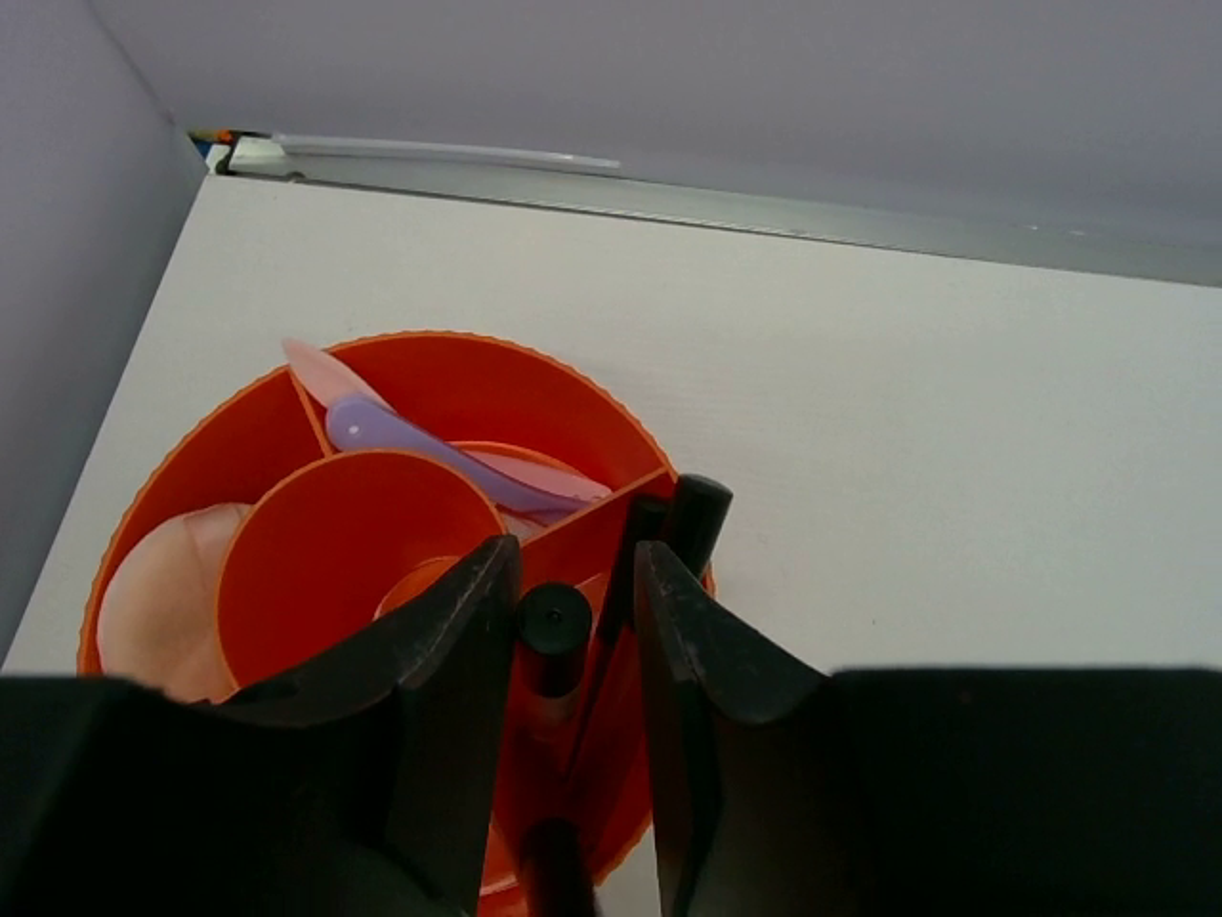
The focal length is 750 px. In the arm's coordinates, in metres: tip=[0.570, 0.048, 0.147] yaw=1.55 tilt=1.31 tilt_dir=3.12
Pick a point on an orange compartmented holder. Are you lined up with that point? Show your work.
Orange compartmented holder: pixel (350, 533)
Going straight down, the gripper lands at: (584, 662)
Error right in the image: about -0.055 m
Error up in the image: about 0.013 m
Image right, in the arm's axes = (cos(yaw), sin(yaw)) = (cos(1.55), sin(1.55)) = (0.021, 1.000)
Image up, in the arm's axes = (-sin(yaw), cos(yaw)) = (-1.000, 0.021)
Move = error right * image right + error up * image up = -0.055 * (0.021, 1.000) + 0.013 * (-1.000, 0.021) = (-0.014, -0.055) m
Goal = tip + move = (0.570, 0.048) + (-0.014, -0.055) = (0.556, -0.007) m
Distance to move = sqrt((-0.014)^2 + (-0.055)^2) = 0.057 m
Lined up (within 0.02 m)? 0.057 >= 0.02, so no
